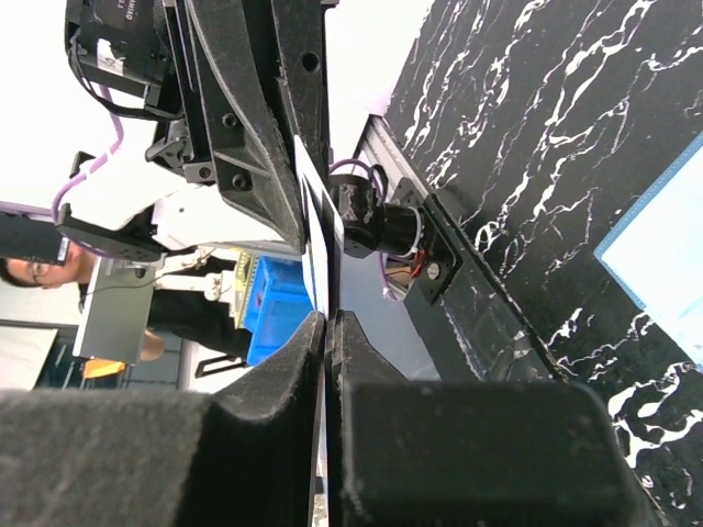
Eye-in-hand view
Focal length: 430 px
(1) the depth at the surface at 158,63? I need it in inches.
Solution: 9.5 inches
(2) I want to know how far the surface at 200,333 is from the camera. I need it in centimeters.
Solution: 144.9 centimeters
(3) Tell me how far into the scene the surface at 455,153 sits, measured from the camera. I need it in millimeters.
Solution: 505 millimeters
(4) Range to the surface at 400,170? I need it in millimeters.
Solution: 631 millimeters
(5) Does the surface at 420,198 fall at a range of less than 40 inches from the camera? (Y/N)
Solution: Y
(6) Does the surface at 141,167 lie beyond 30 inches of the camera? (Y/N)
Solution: N
